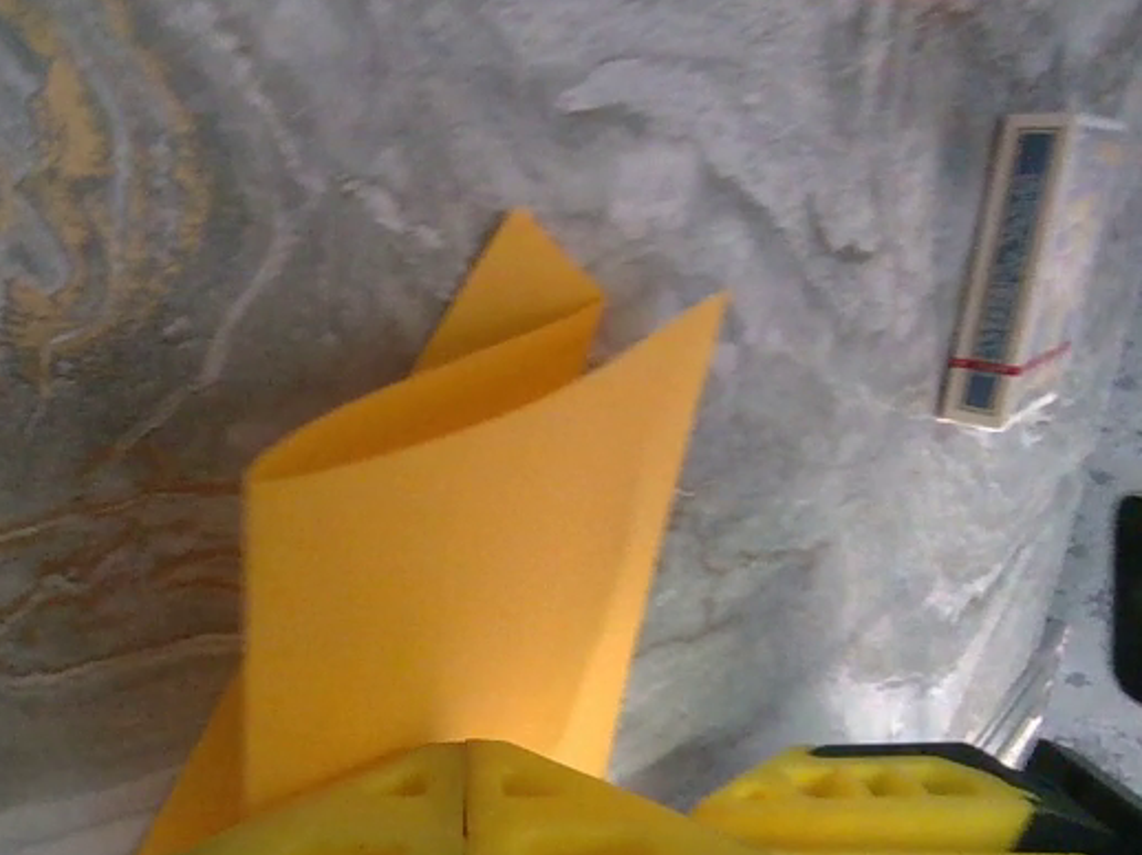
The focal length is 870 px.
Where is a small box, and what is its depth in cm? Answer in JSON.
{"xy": [1046, 212], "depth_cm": 23.6}
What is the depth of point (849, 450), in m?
0.226
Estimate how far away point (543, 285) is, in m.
0.126
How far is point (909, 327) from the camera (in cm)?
23.3
